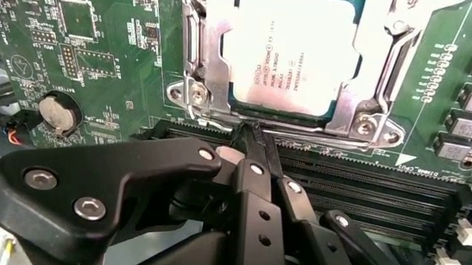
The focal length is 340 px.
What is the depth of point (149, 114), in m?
0.170
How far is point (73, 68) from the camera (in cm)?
16.6
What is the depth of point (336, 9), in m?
0.112
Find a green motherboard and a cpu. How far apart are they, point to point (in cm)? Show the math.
Green motherboard: at (102, 41), depth: about 15.2 cm
Cpu: at (295, 53), depth: about 12.4 cm
Difference in the image plane: about 8.2 cm
Depth difference = 15.2 - 12.4 = 2.8 cm
Total distance = sqrt(difference in the image plane^2 + depth difference^2) = sqrt(8.2^2 + 2.8^2) = 8.7 cm
